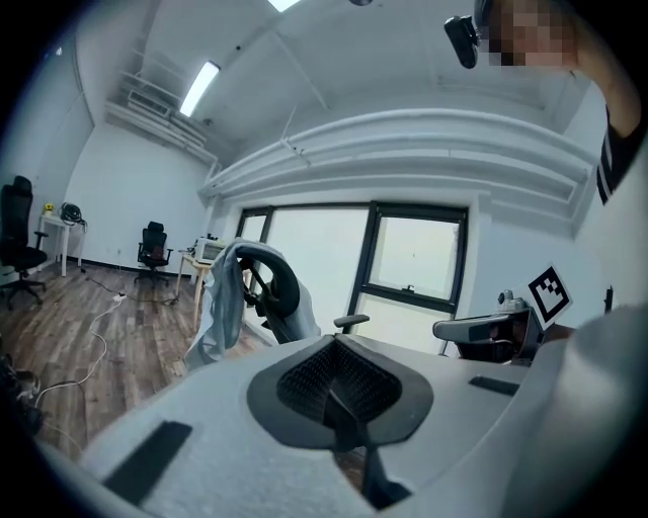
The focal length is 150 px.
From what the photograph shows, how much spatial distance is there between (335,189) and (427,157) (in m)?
0.884

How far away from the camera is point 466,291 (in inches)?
36.03

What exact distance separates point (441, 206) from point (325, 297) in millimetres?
1519

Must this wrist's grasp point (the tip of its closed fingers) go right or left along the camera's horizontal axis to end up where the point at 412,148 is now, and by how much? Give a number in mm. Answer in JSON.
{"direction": "right", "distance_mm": 616}

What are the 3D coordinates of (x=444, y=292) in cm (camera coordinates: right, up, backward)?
(102.7, -29.9, -114.7)

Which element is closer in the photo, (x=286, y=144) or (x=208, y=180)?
(x=286, y=144)

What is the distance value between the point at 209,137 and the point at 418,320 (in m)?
4.632

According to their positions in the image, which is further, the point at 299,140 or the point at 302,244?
the point at 302,244

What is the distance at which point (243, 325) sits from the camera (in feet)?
5.799

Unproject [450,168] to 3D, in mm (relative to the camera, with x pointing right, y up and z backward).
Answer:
(1003, 751, -957)

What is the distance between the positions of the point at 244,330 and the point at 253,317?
0.302m

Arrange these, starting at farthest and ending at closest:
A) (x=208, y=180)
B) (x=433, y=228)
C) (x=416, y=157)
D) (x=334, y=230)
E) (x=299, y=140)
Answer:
(x=208, y=180) → (x=334, y=230) → (x=433, y=228) → (x=299, y=140) → (x=416, y=157)

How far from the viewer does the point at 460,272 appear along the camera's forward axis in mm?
1065

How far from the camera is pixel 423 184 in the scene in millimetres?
1055

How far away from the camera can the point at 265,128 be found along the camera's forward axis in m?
2.233

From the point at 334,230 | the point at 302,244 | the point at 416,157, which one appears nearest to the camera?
the point at 416,157

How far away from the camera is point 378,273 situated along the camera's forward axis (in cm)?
147.1

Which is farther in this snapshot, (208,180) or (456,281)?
(208,180)

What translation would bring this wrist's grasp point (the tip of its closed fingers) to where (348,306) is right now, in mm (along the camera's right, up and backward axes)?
(193, -410, -1355)

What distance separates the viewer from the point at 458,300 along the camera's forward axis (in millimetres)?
1025

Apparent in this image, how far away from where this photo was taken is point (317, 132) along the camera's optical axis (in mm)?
995

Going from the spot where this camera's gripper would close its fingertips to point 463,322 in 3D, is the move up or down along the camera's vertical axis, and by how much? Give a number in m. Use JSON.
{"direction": "down", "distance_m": 0.027}

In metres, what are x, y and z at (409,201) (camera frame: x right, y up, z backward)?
(0.778, 0.552, -1.322)

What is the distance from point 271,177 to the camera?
1.860 metres

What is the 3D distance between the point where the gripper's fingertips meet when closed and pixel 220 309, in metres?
0.292

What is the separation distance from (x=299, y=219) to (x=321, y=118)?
1456mm

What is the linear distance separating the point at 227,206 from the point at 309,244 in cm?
212.0
